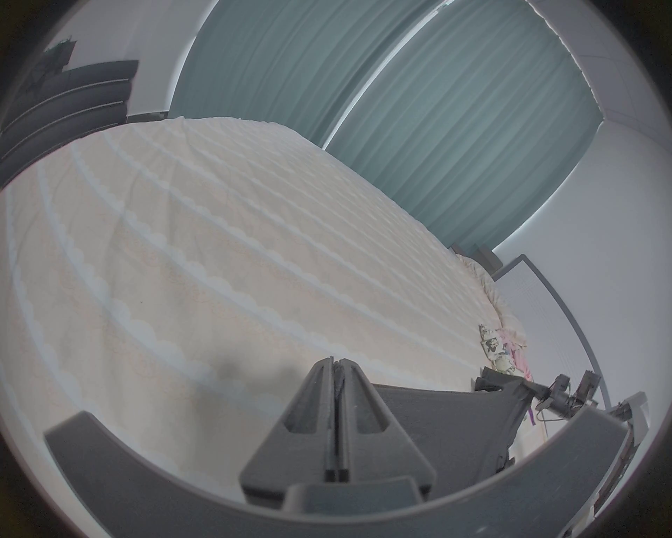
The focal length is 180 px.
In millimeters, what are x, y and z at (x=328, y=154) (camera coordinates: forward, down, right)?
(895, -621, -36)

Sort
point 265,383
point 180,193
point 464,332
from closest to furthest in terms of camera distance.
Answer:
point 265,383 → point 180,193 → point 464,332

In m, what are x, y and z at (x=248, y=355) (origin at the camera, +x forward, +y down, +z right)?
(0.140, 0.075, -0.075)

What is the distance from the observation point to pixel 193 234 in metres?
0.17

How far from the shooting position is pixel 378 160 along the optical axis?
119.4 centimetres

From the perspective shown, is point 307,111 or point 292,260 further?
point 307,111

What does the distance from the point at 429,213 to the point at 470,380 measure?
138.3cm

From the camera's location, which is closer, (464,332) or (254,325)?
(254,325)

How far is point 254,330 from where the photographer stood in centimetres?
15.8

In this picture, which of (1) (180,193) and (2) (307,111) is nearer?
(1) (180,193)

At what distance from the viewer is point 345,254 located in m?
0.33

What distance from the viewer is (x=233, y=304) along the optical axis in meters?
0.16

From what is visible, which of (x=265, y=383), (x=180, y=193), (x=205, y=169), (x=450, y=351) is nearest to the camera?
(x=265, y=383)

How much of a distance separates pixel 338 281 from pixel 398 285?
16.3cm

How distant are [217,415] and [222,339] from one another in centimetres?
6.2

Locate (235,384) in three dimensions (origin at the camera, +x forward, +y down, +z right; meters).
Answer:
(0.119, 0.091, -0.079)

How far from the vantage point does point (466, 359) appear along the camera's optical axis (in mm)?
350

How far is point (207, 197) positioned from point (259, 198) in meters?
0.09

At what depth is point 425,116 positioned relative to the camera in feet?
3.09

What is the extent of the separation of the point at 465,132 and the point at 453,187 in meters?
0.44

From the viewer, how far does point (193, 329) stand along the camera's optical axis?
124 millimetres

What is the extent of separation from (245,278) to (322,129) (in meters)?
1.37

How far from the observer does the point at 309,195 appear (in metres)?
0.41
